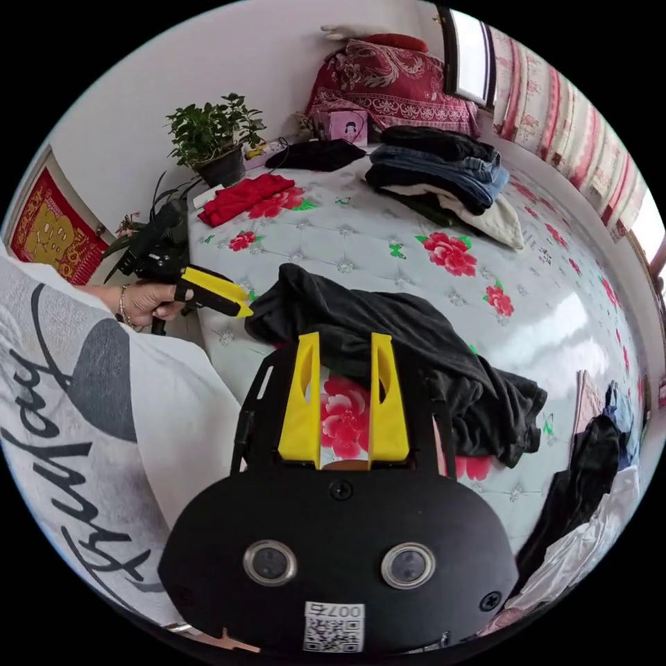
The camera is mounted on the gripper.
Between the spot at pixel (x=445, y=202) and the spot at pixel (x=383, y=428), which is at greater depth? the spot at pixel (x=445, y=202)
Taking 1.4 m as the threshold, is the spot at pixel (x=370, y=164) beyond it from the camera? no
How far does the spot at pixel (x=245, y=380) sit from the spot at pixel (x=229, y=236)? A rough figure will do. 0.43 m
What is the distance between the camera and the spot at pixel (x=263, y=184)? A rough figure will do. 0.53 m
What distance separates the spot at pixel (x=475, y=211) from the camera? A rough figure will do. 0.36 m
